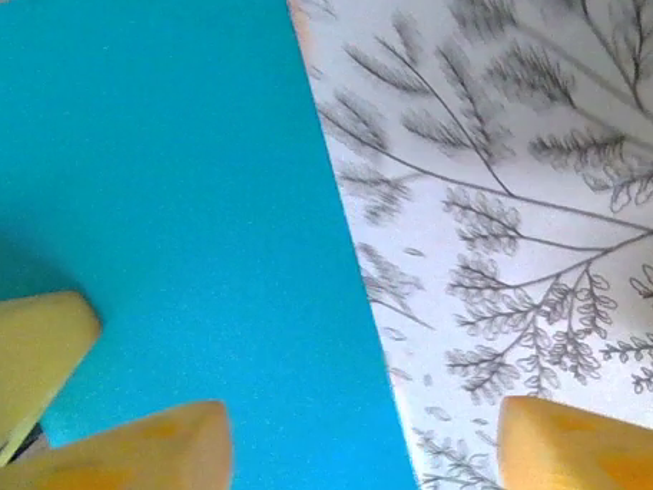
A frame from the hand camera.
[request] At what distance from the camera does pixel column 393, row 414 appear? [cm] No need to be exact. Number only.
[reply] 16
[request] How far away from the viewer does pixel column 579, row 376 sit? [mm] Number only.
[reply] 111
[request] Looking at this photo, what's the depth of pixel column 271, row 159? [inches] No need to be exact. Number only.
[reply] 6
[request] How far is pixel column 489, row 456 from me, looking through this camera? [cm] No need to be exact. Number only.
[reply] 14
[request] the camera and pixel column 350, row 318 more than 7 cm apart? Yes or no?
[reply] Yes
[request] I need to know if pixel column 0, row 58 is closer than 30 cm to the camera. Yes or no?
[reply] Yes
